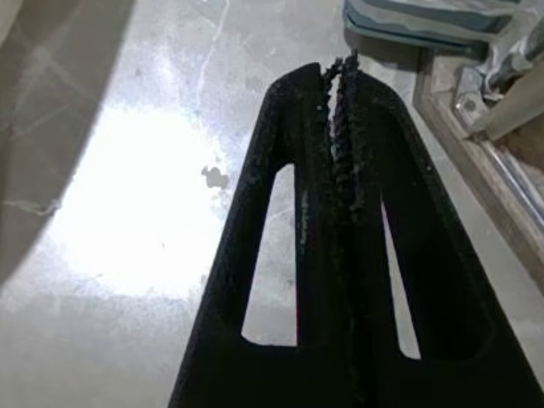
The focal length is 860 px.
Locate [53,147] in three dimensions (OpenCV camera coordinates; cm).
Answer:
(-17.1, -4.4, 65.8)

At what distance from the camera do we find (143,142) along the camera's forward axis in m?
0.665

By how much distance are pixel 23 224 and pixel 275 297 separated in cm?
20.0

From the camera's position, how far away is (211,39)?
0.681 meters

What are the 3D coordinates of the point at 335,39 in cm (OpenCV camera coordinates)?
(5.0, -13.6, 70.4)

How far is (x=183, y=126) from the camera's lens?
2.198ft

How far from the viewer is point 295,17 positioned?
2.287 ft

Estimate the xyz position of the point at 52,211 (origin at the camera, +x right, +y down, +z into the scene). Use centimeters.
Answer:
(-17.0, 0.5, 65.3)

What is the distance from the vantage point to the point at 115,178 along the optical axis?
66.0 cm

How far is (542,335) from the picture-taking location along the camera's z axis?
0.676 metres

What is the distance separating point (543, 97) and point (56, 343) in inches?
15.09

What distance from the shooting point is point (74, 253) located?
650 millimetres

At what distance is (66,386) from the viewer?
2.091 ft

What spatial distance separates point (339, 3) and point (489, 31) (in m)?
0.151

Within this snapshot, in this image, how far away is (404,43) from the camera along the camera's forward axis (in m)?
0.683
